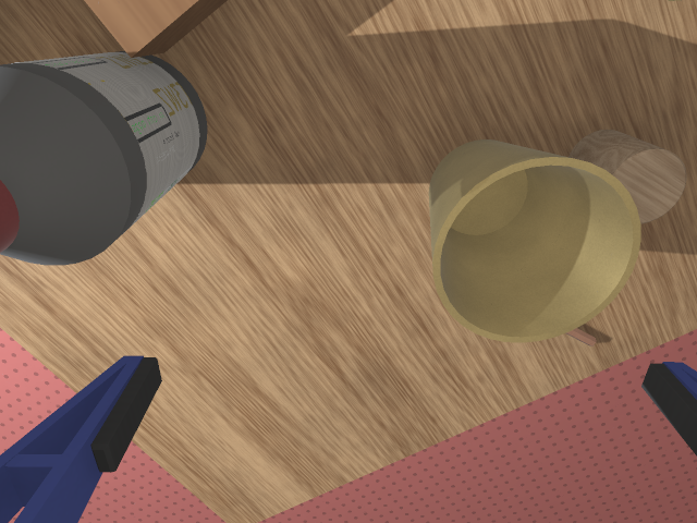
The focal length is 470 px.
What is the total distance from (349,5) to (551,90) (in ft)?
0.36

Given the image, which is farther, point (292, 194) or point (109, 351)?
point (109, 351)

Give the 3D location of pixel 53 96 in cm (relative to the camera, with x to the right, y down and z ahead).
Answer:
(-8.8, -4.9, 14.1)

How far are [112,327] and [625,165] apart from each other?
11.73 inches

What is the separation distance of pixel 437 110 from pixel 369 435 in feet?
0.75

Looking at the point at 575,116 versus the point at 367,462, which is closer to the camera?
the point at 575,116

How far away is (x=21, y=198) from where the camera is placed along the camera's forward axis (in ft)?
0.43

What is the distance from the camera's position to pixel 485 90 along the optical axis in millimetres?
237

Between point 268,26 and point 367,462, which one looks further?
point 367,462

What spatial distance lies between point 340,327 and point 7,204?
0.20 metres

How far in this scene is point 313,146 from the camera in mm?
249

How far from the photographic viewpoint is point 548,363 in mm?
314

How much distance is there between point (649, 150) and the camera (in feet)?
0.68

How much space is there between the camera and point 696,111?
0.796 ft

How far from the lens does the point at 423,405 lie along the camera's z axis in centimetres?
33.0

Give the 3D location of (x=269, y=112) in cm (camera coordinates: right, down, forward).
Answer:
(-4.0, -7.6, 24.1)

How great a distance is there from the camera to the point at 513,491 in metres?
1.35
